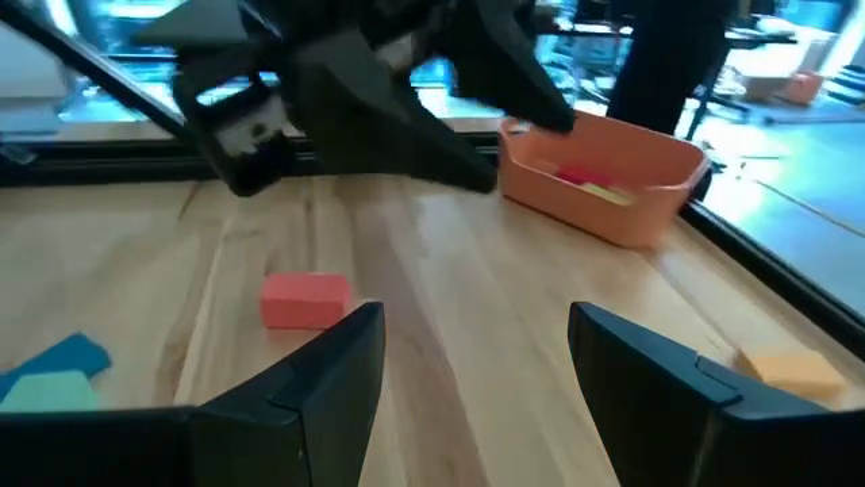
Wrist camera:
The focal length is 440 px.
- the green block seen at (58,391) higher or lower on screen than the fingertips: Lower.
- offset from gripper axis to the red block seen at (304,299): Left: 0.11 metres, down: 0.09 metres.
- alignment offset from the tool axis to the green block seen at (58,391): Left: 0.21 metres, down: 0.10 metres.
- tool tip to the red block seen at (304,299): 0.23 metres.
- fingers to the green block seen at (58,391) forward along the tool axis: 0.09 metres.
